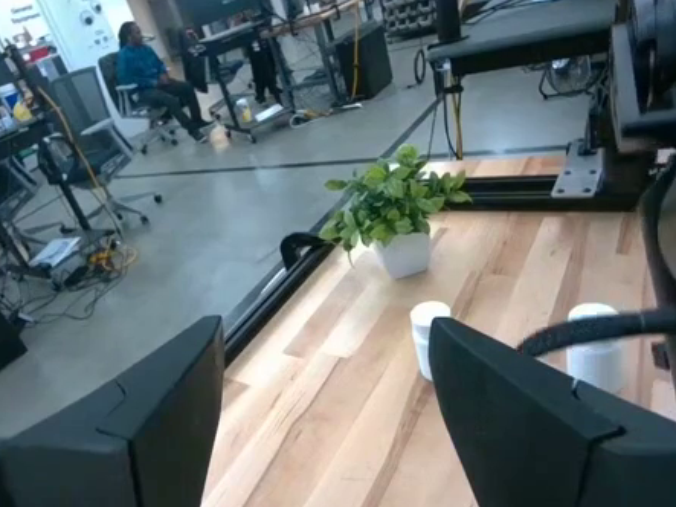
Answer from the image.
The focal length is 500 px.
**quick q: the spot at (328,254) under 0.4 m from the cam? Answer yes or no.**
No.

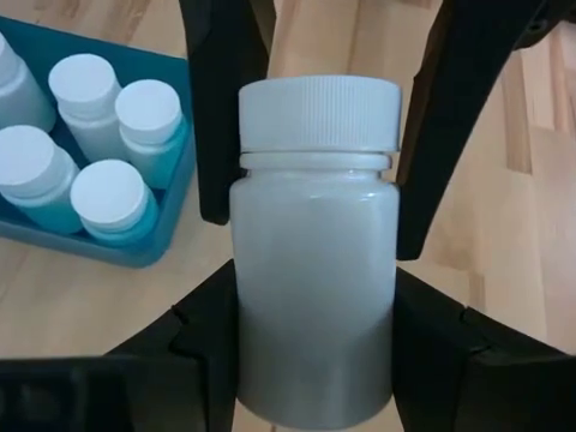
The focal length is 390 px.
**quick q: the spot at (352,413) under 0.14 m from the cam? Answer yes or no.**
Yes.

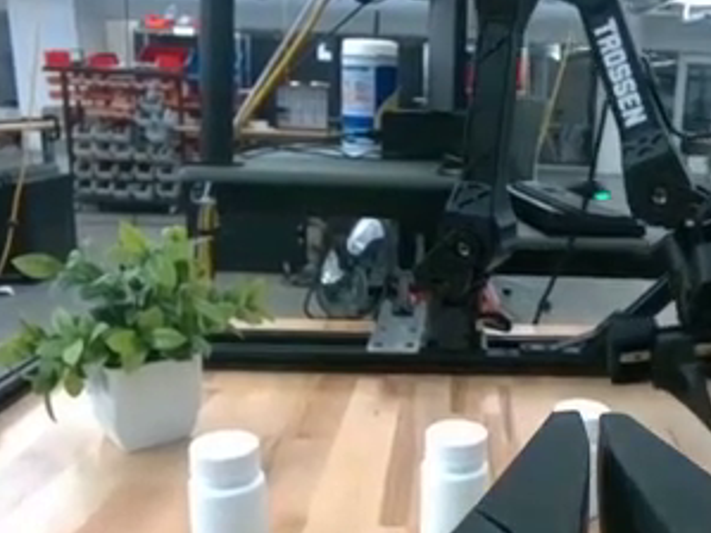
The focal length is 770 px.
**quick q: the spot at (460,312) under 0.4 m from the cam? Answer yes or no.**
No.

